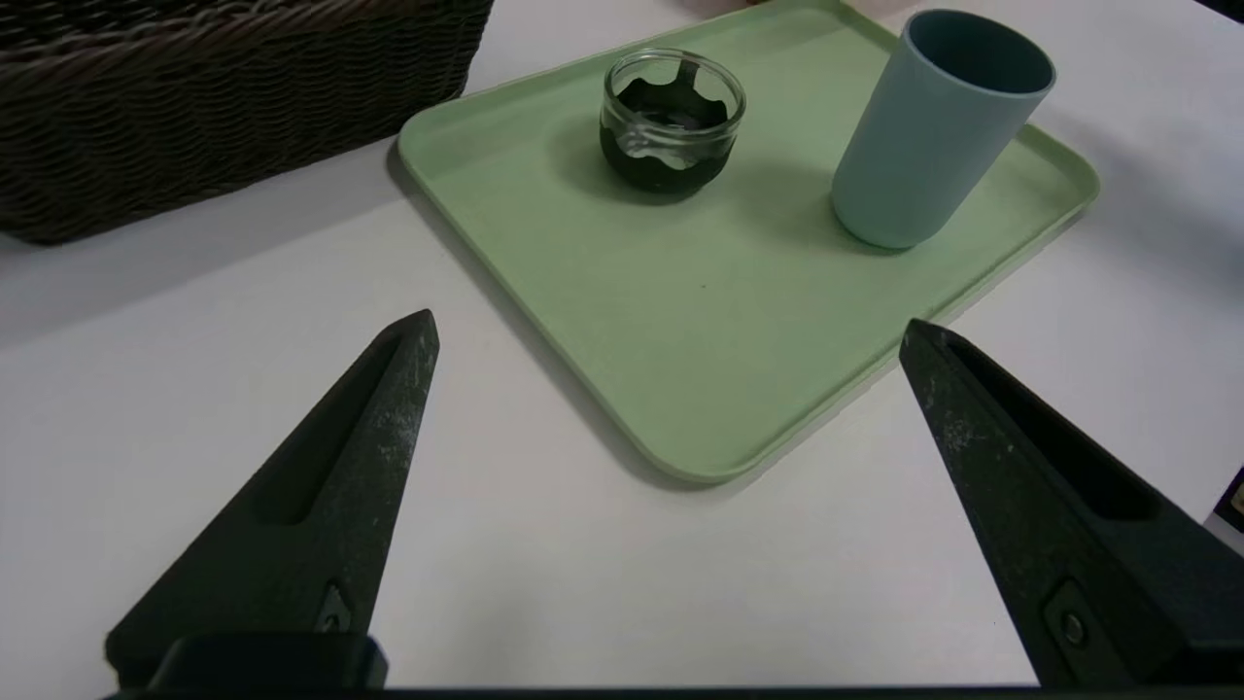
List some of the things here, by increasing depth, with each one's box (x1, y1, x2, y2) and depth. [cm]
1. dark brown wicker basket: [0, 0, 492, 244]; 24.4 cm
2. blue-gray cup: [832, 10, 1055, 249]; 26.5 cm
3. green tray: [399, 0, 1098, 482]; 30.7 cm
4. small glass jar: [600, 49, 746, 195]; 36.6 cm

